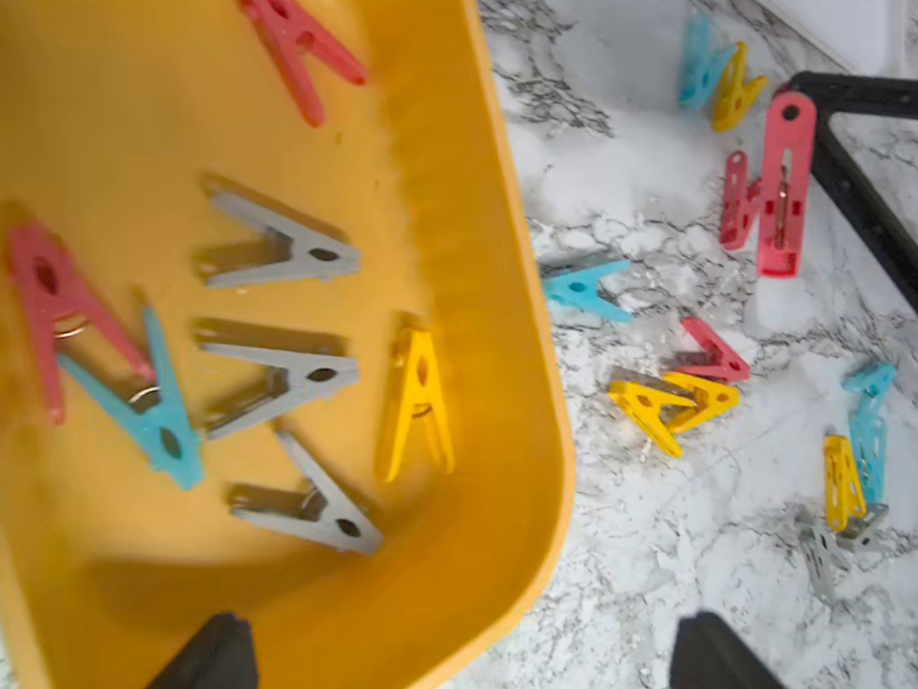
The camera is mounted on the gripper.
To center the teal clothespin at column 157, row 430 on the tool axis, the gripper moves 9 centimeters to the left and 4 centimeters down.
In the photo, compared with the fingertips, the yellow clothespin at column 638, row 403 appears higher.
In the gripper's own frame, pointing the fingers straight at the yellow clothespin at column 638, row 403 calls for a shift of 9 centimeters to the right and 10 centimeters down.
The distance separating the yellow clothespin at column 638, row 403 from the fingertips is 24 centimeters.
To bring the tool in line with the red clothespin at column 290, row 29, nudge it left.
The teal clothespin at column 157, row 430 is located 14 centimeters from the end effector's fingertips.
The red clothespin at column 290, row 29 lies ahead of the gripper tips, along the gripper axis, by 18 centimeters.
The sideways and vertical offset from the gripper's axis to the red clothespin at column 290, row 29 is 6 centimeters to the left and 6 centimeters up.
